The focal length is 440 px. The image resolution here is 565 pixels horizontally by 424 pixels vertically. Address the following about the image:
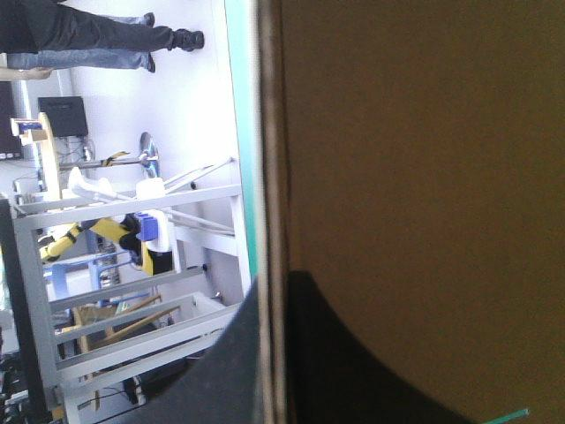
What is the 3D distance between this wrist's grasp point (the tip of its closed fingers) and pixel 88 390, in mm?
2640

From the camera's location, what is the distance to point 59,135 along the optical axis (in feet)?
16.01

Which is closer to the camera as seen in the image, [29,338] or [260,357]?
[260,357]

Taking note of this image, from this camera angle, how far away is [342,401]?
0.204 feet

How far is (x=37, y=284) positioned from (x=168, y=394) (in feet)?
7.76

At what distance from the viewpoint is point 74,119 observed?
4.98 metres

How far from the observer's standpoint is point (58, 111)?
4887 millimetres

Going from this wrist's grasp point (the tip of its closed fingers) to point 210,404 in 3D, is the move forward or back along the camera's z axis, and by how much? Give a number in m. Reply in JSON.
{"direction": "back", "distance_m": 0.058}

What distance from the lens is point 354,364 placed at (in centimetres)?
7.4

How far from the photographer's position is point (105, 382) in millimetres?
2368

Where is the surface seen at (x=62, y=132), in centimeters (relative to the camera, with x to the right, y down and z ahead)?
(-241.0, -64.7, 490.1)

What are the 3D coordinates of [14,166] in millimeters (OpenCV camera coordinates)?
(-2765, -247, 4618)

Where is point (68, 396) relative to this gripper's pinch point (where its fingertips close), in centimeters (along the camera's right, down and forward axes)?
(-109.1, 103.7, 216.5)

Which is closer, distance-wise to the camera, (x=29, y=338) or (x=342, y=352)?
(x=342, y=352)

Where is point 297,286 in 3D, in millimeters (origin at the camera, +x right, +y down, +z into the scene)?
(5, 23, 106)

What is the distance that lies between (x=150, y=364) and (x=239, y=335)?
267.5 cm

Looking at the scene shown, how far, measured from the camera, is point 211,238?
3.09 m

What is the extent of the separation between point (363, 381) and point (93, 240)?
4.64m

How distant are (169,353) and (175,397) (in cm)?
270.1

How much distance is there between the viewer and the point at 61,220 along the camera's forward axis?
6.841 feet

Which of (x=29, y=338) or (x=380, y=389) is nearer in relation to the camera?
(x=380, y=389)

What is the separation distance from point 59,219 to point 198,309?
148.0cm

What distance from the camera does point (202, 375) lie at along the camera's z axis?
71mm

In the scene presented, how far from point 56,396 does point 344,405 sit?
8.902ft
